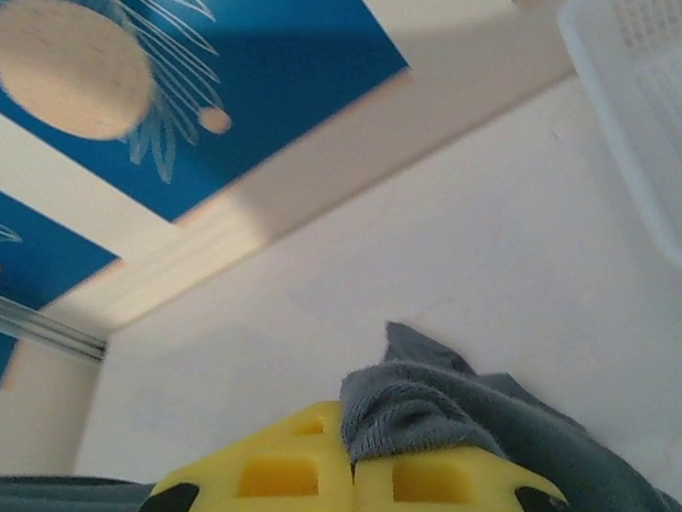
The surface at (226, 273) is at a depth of 0.828 m.
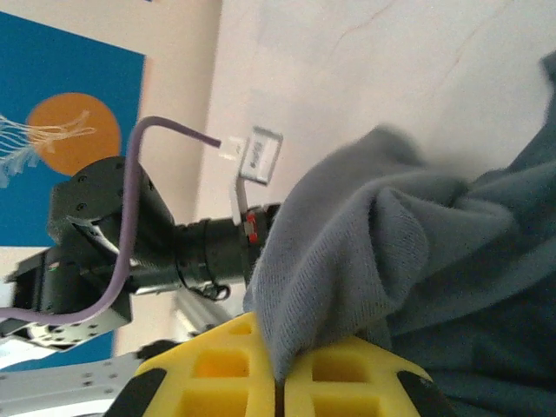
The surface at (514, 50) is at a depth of 0.236 m.
